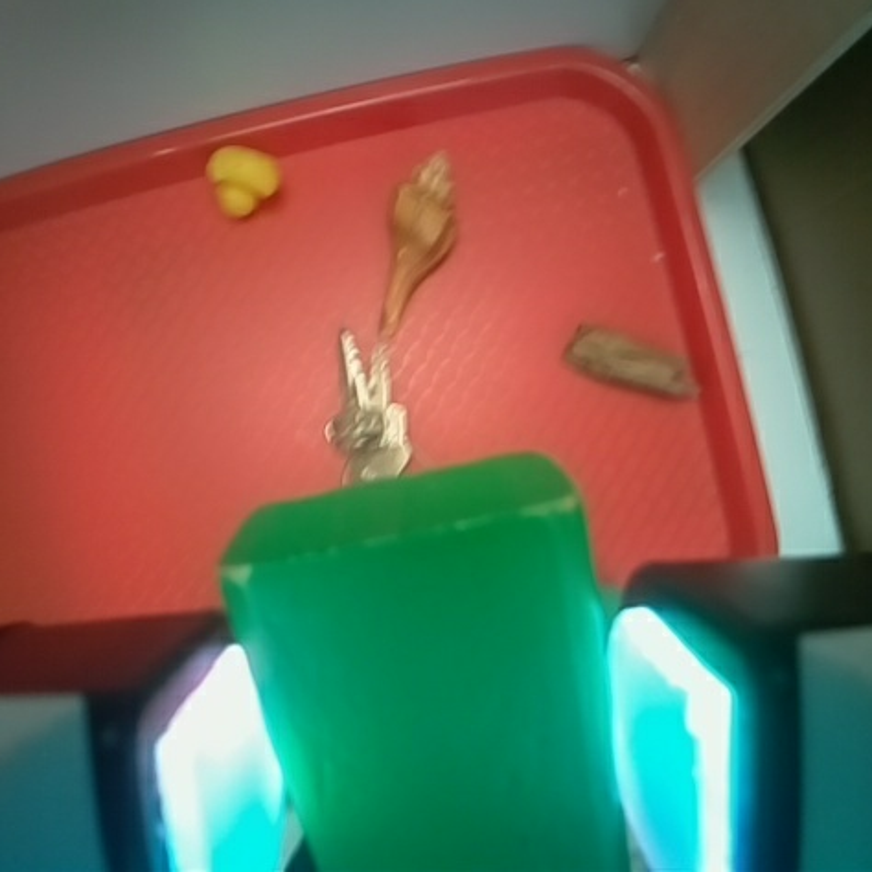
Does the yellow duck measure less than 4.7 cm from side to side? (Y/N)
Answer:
Y.
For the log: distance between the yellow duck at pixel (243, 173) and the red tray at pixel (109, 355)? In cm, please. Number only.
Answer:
11.1
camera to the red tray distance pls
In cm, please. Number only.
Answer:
29.6
